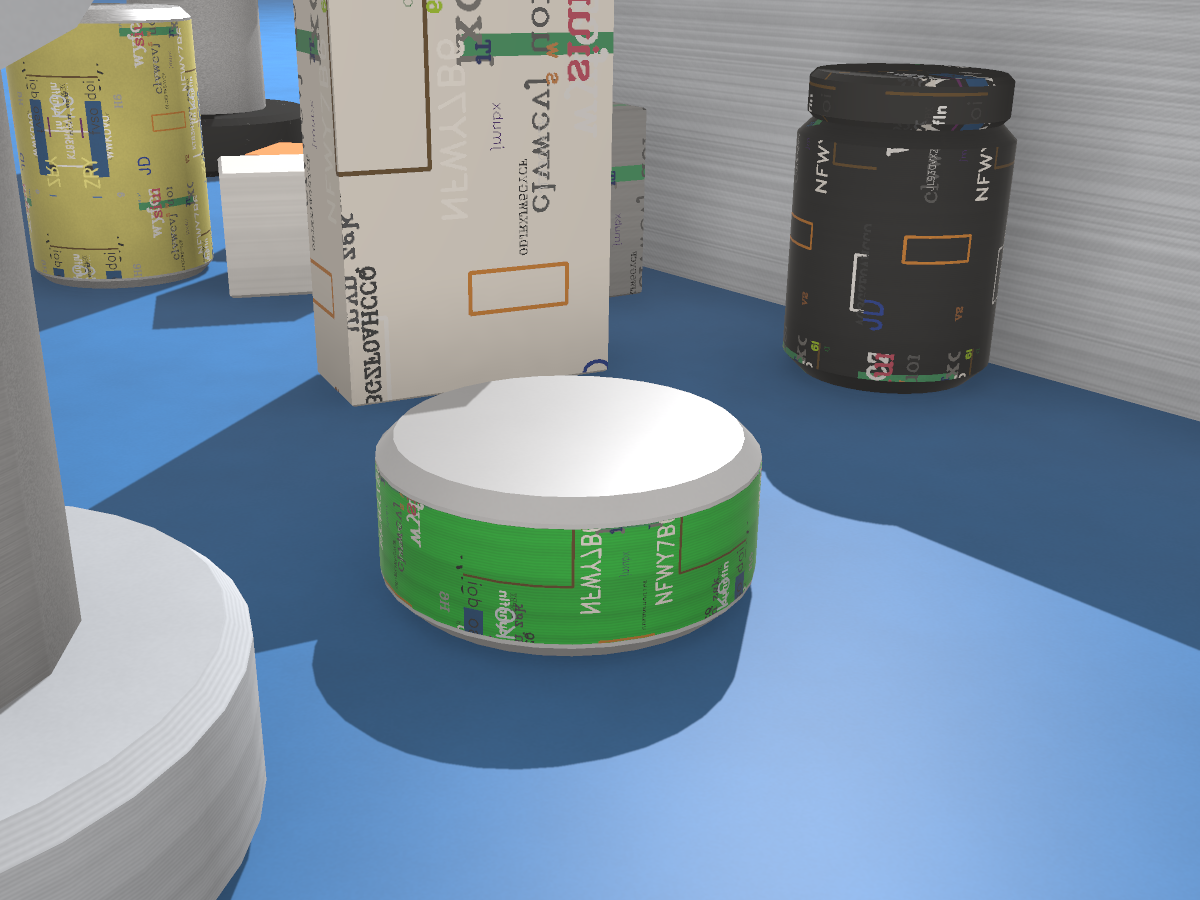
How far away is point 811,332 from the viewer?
1.392ft

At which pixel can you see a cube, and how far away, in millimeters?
[265,225], 517 millimeters

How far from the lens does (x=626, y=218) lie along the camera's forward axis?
1.726 ft

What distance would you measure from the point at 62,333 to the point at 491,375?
6.76 inches

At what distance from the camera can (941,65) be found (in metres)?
0.435

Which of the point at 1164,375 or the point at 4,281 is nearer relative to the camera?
the point at 4,281

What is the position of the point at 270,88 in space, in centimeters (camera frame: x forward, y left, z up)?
(131.9, 33.7, 37.0)

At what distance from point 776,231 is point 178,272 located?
0.251 meters

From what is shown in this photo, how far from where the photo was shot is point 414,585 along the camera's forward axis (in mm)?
266

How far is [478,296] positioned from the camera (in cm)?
40.9

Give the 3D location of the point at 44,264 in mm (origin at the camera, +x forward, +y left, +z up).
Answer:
(537, 231, 77)

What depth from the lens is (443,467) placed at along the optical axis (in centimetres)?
26.2

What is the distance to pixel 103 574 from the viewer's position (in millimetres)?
215

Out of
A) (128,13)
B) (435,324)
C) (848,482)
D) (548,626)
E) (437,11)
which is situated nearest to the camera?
(548,626)

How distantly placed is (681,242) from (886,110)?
185 millimetres

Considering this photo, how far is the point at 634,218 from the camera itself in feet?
1.733

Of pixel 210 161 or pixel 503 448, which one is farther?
pixel 210 161

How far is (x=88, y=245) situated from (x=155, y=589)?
0.360 metres
